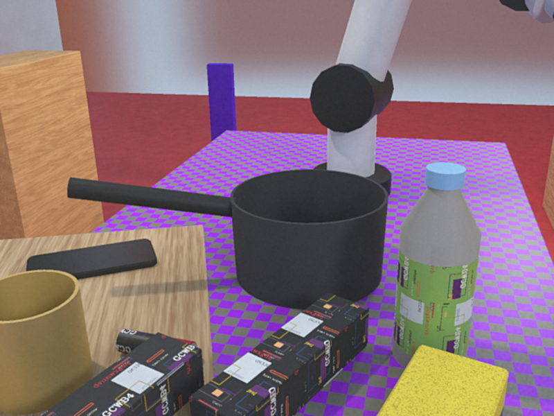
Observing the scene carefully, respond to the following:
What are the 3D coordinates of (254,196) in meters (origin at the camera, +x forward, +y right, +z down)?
(0.690, -0.027, -0.014)

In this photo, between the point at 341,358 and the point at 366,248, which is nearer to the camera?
the point at 341,358

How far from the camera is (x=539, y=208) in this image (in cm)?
257.8

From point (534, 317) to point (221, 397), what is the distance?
13.09 inches

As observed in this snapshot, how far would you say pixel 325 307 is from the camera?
1.693 feet

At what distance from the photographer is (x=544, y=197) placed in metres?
2.572

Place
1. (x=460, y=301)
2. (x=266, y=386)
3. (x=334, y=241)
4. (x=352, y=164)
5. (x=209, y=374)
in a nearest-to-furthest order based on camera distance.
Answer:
(x=266, y=386) → (x=460, y=301) → (x=209, y=374) → (x=334, y=241) → (x=352, y=164)

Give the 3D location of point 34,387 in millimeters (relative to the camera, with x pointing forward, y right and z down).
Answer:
(449, -186, 138)

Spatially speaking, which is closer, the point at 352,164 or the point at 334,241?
the point at 334,241

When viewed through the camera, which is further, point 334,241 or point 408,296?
point 334,241

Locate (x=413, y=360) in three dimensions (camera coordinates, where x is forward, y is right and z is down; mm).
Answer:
(447, 104, 117)

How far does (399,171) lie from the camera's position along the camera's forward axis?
3.271 ft

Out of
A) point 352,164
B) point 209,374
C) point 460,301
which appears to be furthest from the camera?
point 352,164

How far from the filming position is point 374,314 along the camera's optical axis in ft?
1.904

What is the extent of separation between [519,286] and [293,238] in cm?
25.8

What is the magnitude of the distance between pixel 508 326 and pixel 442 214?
179 mm

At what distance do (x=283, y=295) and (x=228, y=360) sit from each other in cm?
10.1

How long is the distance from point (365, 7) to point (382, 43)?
0.051 m

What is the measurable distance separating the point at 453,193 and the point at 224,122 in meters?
2.326

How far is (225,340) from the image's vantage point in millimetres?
543

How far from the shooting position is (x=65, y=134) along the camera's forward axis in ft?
6.970

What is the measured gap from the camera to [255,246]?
58.8 cm

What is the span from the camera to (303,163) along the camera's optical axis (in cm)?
104.8
